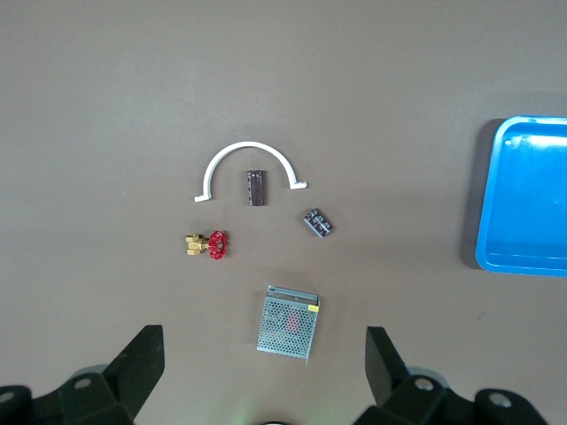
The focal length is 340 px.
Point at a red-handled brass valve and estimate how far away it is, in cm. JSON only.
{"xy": [198, 243], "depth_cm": 62.6}
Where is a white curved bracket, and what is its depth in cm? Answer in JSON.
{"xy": [294, 185], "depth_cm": 59.3}
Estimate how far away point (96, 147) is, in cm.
62.9
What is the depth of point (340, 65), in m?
0.575
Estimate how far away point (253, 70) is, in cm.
58.6
